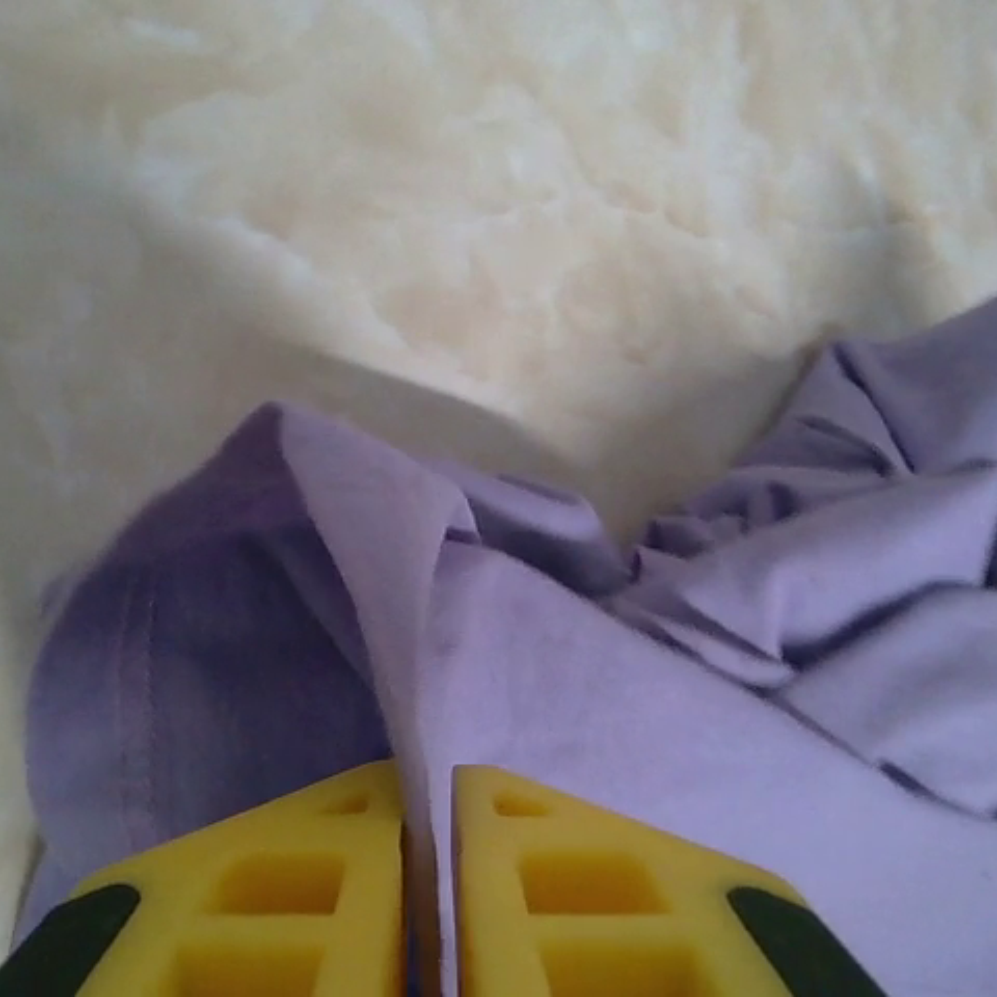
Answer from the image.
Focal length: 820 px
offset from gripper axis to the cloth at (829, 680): 8.3 centimeters right, 3.6 centimeters down
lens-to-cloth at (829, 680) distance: 17.0 centimeters
